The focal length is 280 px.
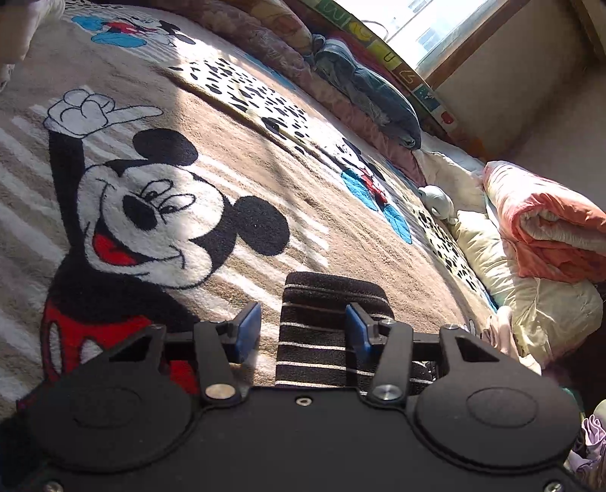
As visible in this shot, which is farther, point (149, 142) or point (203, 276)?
point (149, 142)

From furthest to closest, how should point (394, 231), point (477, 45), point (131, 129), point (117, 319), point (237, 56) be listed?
point (477, 45), point (237, 56), point (394, 231), point (131, 129), point (117, 319)

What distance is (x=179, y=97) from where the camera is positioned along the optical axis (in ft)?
0.914

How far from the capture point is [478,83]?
1225 millimetres

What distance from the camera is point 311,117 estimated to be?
0.631m

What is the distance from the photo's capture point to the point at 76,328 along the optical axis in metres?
0.087

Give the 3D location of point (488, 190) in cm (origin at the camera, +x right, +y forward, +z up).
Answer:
(74.9, 96.9, 21.6)

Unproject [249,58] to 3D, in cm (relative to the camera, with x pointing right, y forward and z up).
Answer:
(-16.6, 71.2, 55.9)

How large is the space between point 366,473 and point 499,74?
1.932 m

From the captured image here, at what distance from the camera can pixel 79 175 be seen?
0.430 feet

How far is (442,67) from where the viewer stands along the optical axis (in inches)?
47.28

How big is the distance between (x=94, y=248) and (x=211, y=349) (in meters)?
0.093

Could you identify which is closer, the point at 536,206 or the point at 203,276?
the point at 203,276

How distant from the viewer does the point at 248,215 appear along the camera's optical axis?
219 millimetres

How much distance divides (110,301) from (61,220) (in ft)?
0.180

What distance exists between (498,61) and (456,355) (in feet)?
6.175

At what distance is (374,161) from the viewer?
0.782 m

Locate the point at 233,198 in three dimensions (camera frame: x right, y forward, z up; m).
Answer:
(-0.058, 0.221, 0.036)

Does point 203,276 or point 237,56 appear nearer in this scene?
point 203,276

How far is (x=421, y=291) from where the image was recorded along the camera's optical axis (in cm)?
36.7

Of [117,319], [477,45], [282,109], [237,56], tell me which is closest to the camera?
[117,319]

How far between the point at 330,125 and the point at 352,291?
636mm

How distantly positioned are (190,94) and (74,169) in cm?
22.3
